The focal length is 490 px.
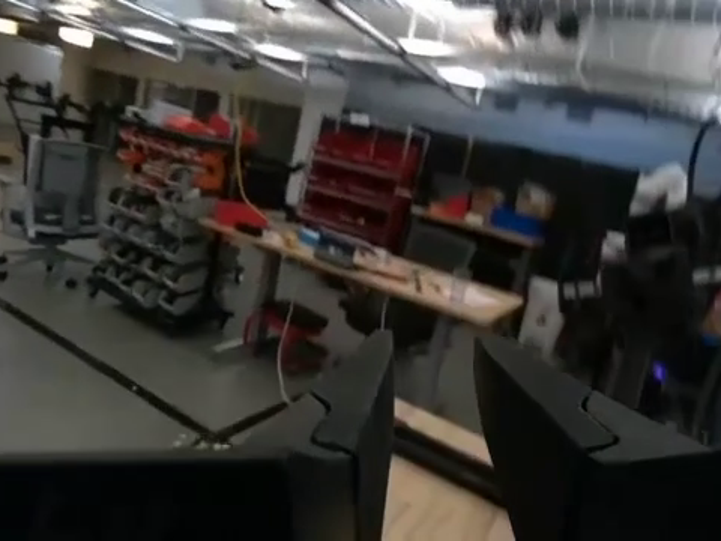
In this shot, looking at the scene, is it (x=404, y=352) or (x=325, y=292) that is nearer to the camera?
(x=404, y=352)

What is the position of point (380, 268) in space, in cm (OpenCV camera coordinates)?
(12.3, -1.3, 286.6)

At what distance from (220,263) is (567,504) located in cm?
347.7

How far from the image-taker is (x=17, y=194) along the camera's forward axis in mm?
3581

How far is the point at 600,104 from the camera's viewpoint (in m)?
4.59

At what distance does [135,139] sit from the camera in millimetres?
3436

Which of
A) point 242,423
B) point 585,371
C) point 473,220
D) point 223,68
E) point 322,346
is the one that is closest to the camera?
point 242,423

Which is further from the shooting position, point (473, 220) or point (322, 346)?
point (473, 220)

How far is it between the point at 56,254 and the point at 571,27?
4.73 meters

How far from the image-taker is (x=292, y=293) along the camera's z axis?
368.9 cm

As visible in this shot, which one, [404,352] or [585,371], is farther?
[585,371]

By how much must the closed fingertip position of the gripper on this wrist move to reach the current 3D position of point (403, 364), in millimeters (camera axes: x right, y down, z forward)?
(258, 576, 2969)

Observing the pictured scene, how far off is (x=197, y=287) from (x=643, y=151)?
411.9cm

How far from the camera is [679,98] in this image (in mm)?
4213

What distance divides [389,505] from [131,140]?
3.44 m

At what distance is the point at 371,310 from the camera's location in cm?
302.0

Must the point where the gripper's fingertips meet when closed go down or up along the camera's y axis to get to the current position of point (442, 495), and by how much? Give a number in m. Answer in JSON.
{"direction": "down", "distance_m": 0.329}

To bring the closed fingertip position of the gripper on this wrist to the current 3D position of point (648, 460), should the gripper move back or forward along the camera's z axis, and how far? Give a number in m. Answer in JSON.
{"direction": "back", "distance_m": 0.056}

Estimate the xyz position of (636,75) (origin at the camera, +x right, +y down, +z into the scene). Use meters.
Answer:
(2.440, -1.723, 4.138)

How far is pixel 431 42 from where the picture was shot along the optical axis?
15.802 feet

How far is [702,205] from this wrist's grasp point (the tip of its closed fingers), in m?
0.52

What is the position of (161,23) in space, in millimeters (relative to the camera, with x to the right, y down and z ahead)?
(-2171, -2707, 5465)

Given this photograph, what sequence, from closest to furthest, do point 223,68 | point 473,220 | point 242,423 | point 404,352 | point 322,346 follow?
point 242,423 < point 404,352 < point 322,346 < point 473,220 < point 223,68

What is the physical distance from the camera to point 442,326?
8.788 ft

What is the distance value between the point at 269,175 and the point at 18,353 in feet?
5.83

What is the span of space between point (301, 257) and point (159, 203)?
1.15 meters

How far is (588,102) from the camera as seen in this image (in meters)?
4.65
